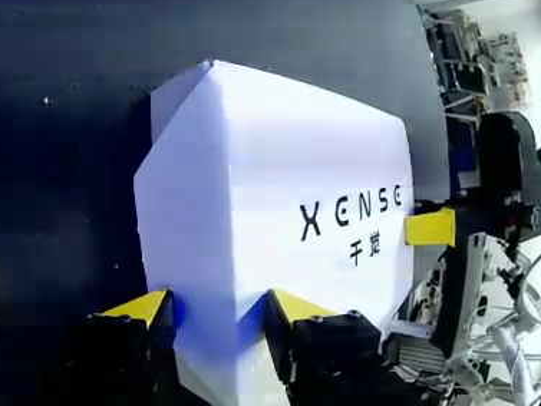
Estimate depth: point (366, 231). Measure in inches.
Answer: Depth: 6.3 inches.
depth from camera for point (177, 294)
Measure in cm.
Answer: 10.9 centimetres or so.
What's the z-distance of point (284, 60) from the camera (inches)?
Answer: It's about 7.2 inches away.
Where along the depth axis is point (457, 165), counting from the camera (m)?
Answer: Depth: 3.780 metres.
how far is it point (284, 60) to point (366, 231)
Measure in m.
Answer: I'd say 0.117 metres.
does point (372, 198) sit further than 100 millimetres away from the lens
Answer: Yes.
